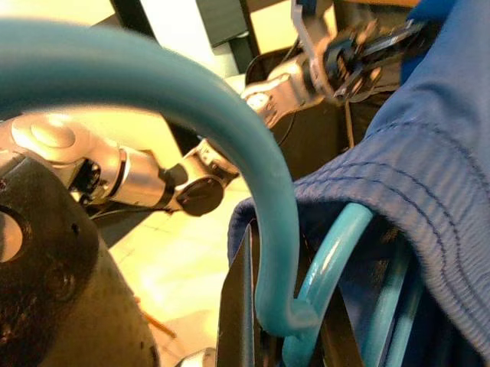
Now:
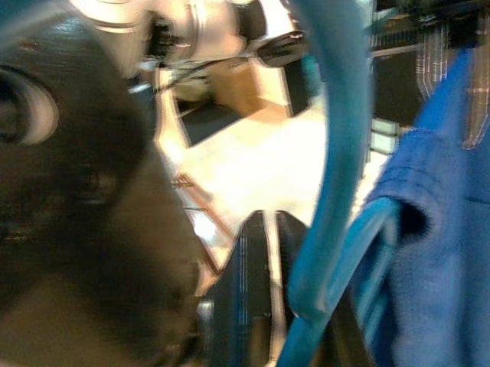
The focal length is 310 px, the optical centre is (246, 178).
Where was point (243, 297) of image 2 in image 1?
on the gripper
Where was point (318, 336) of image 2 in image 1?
on the gripper
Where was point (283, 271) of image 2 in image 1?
on the gripper
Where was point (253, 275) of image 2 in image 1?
on the gripper
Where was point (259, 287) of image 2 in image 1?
on the gripper
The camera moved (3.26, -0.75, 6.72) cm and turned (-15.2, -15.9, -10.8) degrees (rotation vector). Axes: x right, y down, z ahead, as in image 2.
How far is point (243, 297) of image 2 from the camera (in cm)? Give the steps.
Match in image 1: it moves with the camera, so can't triangulate
Depth ≈ 6.8 cm
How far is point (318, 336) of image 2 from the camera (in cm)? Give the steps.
Match in image 1: it moves with the camera, so can't triangulate
Depth ≈ 6.2 cm
